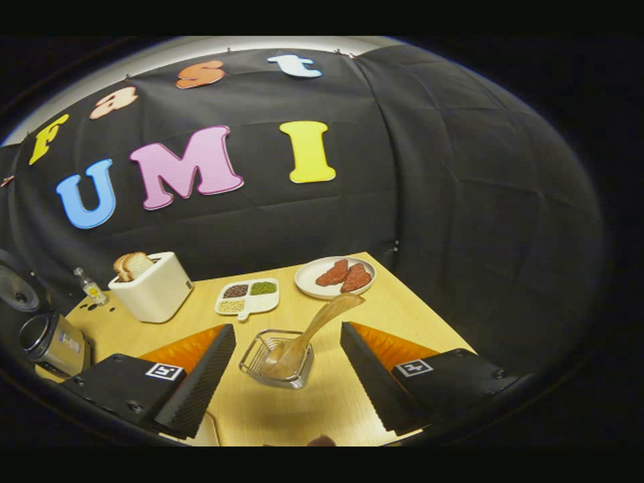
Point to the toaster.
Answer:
(153, 286)

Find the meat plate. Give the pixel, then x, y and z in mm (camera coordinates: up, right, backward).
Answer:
(335, 276), at (-95, 35, -484)

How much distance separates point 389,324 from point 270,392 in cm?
24.2

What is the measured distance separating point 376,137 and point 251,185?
50.1 cm

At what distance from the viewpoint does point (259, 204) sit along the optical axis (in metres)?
0.613

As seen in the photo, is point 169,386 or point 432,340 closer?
point 169,386

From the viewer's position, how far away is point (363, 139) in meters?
0.624

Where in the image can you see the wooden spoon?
(339, 308)

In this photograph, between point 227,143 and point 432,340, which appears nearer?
point 432,340

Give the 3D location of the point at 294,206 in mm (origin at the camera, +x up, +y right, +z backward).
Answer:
(131, -87, -651)

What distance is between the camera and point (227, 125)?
46.9cm

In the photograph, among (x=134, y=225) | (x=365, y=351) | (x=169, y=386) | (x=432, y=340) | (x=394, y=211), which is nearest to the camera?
(x=169, y=386)

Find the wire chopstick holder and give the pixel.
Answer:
(277, 359)

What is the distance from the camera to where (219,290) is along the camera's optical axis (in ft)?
1.615

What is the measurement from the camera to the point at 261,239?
660 mm

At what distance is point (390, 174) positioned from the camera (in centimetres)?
71.7

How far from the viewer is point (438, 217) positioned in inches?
27.39

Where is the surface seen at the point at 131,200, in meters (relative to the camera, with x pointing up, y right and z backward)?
(0.189, -0.642, -0.446)

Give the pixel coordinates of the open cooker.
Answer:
(52, 339)

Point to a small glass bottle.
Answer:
(90, 286)

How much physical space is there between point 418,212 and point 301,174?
19.33 inches

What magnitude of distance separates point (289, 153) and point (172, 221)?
1.515 ft

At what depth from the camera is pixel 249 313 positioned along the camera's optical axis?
1.245 feet
